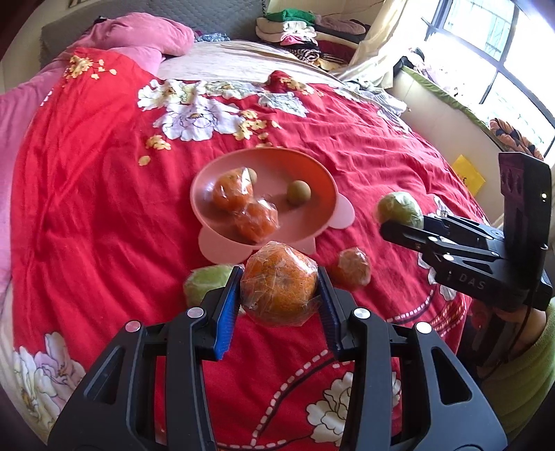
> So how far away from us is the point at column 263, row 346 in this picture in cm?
About 14.7 centimeters
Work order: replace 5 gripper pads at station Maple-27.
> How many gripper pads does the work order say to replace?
5 gripper pads
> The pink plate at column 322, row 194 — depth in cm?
About 23.9 centimeters
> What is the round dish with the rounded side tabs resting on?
The bed cover
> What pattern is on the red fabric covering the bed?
It has a floral pattern with large pale flowers and smaller yellowish ones.
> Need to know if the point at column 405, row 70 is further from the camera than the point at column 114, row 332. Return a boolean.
True
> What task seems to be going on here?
Picking up round, produce-like items
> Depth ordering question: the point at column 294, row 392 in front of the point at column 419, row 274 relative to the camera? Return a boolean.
True
